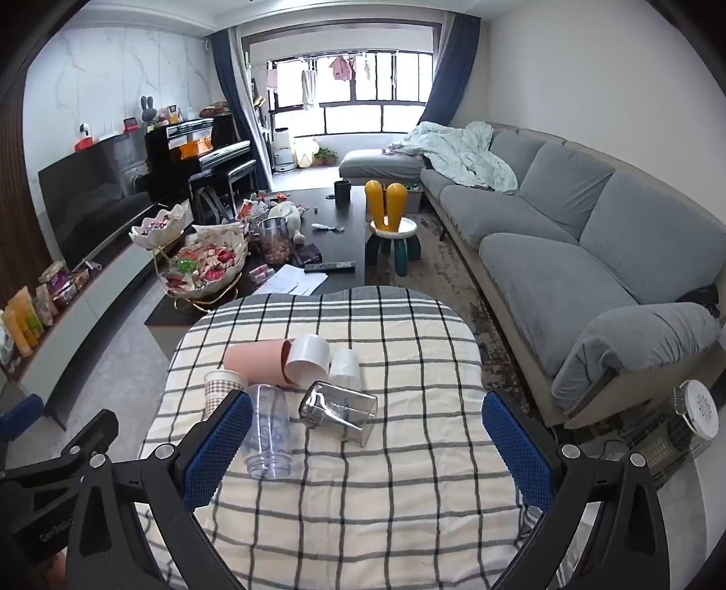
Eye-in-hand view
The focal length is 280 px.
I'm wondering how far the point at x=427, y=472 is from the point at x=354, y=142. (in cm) roughly 488.7cm
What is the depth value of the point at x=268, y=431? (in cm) roughly 31.7cm
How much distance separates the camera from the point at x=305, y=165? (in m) roughly 4.212m
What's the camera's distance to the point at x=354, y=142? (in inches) roughly 161.6in
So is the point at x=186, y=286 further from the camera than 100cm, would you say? no
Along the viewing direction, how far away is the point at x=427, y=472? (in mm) roughly 323mm
